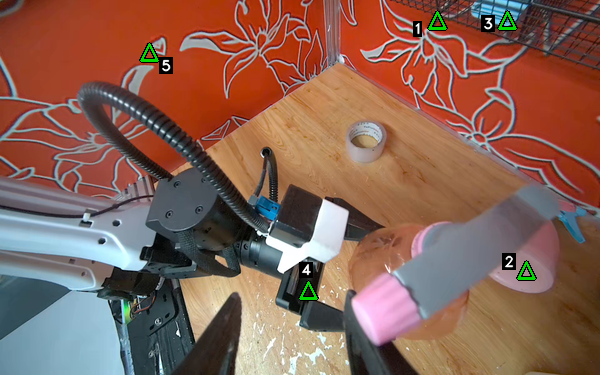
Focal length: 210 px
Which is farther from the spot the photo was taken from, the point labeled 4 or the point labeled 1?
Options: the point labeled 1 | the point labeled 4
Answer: the point labeled 1
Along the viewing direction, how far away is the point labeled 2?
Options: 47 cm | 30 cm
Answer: 30 cm
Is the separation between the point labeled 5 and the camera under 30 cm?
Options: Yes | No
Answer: No
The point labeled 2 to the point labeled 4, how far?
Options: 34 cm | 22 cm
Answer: 34 cm
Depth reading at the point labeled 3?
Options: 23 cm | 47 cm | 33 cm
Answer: 23 cm
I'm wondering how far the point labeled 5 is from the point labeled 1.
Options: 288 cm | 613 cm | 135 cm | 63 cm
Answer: 63 cm
